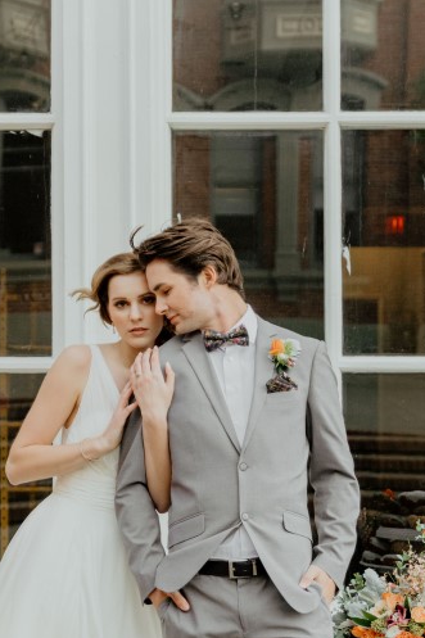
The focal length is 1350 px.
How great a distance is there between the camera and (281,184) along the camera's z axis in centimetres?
473

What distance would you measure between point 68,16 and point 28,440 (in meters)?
1.53

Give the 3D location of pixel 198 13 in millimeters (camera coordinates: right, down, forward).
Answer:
(-50, -1070, 4718)

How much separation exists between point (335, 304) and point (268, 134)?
0.64 m

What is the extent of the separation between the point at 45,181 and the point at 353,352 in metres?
1.23

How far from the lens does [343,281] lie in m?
4.72

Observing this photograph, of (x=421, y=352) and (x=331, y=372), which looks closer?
(x=331, y=372)

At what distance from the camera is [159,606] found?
3784 millimetres

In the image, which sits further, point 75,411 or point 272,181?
point 272,181

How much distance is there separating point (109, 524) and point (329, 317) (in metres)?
1.19

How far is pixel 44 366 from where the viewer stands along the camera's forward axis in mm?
4680

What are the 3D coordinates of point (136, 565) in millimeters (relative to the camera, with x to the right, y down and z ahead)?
(-212, 688, 3761)

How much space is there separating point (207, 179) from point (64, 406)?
1130mm

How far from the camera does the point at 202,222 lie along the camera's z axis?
3.87m

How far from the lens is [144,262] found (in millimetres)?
3842

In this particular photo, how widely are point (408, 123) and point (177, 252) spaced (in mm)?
1341

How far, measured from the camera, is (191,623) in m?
3.72

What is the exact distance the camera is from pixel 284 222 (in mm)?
4729

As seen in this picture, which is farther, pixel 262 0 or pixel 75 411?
pixel 262 0

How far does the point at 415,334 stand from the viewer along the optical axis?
4.73 meters

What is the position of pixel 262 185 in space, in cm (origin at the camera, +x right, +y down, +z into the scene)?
(17, -47, 472)
